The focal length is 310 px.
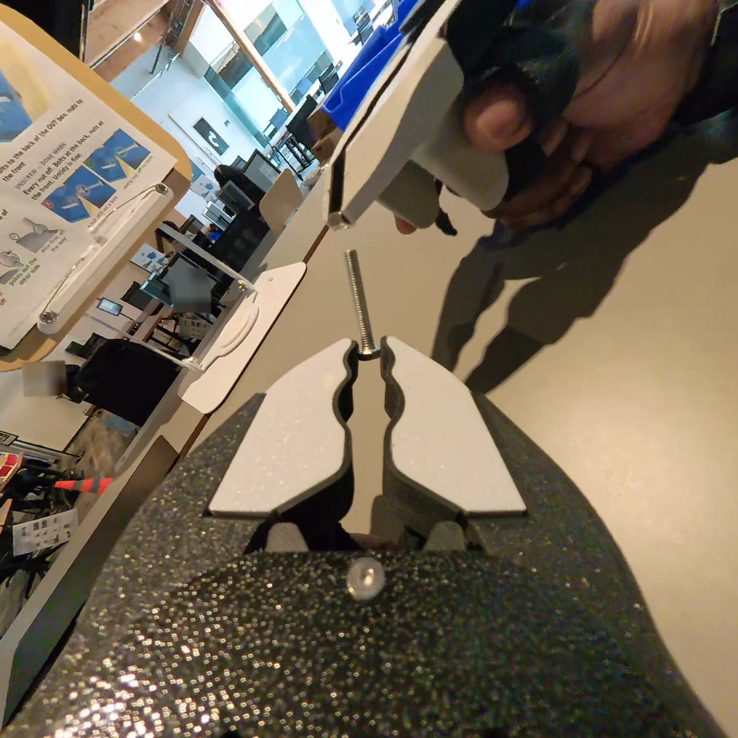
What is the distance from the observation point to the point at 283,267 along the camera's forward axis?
45.1cm

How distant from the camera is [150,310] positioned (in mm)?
4643

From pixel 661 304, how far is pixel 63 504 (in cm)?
631.5

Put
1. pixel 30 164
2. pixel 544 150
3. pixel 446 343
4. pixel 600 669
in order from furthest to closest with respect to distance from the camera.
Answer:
pixel 30 164 → pixel 446 343 → pixel 544 150 → pixel 600 669

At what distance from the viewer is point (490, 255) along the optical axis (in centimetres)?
21.1

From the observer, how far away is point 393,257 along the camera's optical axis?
28.7 centimetres

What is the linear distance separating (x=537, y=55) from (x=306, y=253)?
364mm

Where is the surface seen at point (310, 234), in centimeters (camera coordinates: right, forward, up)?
(-8.8, 46.8, 20.4)

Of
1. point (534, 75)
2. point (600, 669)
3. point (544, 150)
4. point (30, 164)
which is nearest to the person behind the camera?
point (600, 669)

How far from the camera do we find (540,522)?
63 millimetres

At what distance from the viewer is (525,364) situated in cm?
15.6

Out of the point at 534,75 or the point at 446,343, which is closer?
the point at 534,75

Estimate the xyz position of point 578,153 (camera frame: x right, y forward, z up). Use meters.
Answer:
(0.104, 0.154, 0.107)

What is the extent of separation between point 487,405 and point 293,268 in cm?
38.9

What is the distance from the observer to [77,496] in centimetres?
424.7

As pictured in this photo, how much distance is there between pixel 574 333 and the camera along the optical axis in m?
0.149

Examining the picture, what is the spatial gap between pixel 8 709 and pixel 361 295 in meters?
0.490

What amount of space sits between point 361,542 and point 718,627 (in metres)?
0.124

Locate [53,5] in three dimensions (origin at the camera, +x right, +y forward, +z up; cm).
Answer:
(-251.1, 246.5, 289.1)

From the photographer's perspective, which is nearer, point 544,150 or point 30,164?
point 544,150

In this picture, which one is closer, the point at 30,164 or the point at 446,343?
the point at 446,343

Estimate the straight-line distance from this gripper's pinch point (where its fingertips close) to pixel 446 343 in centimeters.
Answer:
7.1

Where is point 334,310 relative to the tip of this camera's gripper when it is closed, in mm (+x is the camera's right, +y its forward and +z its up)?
(-34, 159, 47)

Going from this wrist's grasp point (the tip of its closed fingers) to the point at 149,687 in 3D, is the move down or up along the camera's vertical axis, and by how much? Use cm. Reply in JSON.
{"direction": "down", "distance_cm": 5.0}

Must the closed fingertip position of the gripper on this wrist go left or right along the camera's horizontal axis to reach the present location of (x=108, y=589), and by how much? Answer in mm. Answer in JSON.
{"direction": "left", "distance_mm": 43}

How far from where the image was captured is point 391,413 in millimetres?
112

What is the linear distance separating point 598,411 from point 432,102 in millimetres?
129
